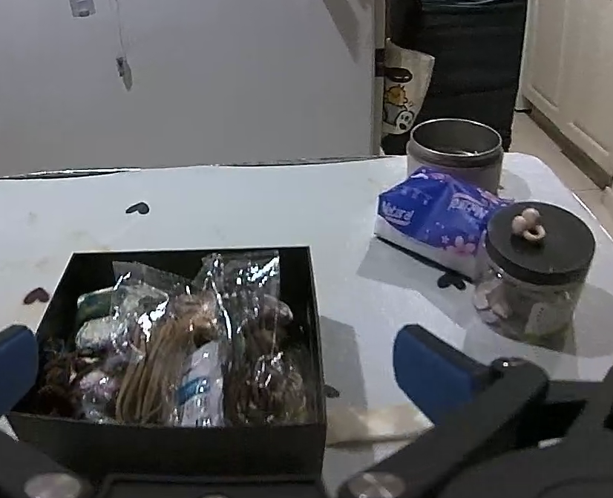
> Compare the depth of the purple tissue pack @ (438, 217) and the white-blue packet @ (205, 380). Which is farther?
The purple tissue pack
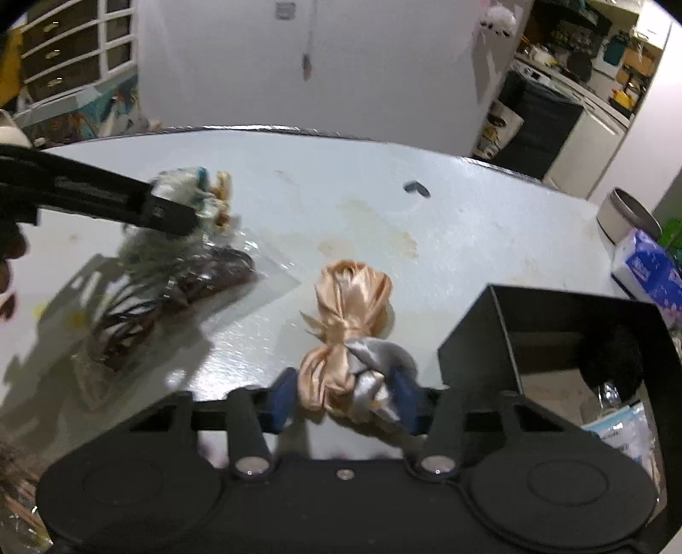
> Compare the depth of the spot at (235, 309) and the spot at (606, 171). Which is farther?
The spot at (606, 171)
